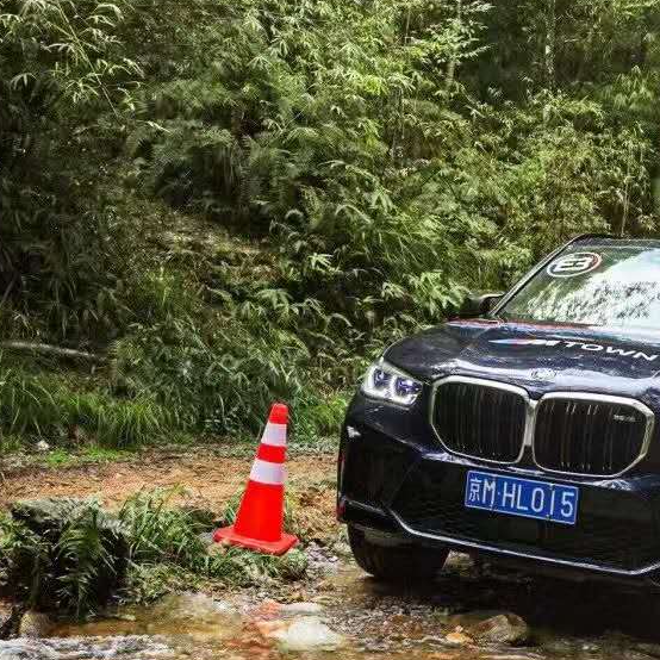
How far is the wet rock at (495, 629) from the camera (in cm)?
555.9
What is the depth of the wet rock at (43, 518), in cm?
590.6
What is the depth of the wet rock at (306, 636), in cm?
551.6
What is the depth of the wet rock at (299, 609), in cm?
598.6
